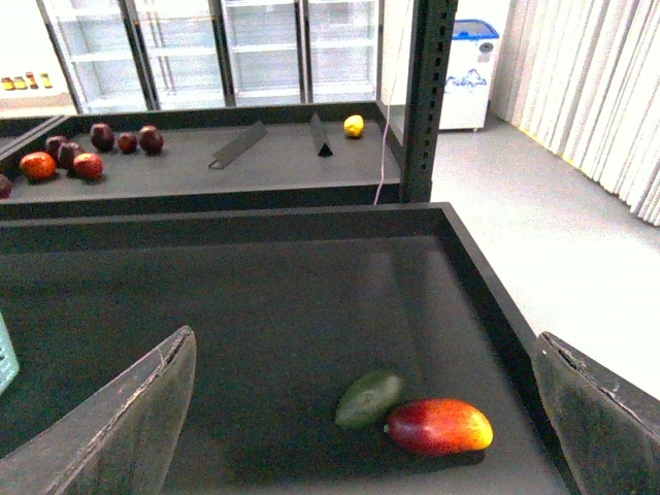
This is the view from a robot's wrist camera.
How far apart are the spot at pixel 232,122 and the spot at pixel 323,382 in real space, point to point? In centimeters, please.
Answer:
Close to 122.0 centimeters.
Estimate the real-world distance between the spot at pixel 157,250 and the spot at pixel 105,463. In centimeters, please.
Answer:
86.6 centimeters
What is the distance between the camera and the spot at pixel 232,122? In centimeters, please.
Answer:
The camera is 153.0 centimeters from the spot at pixel 232,122.
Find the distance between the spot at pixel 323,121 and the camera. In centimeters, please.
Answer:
156.0 centimeters, roughly.
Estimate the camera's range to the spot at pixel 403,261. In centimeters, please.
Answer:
It's 81.8 centimeters away.
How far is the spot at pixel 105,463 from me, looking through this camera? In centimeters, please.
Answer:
6.6 centimeters.
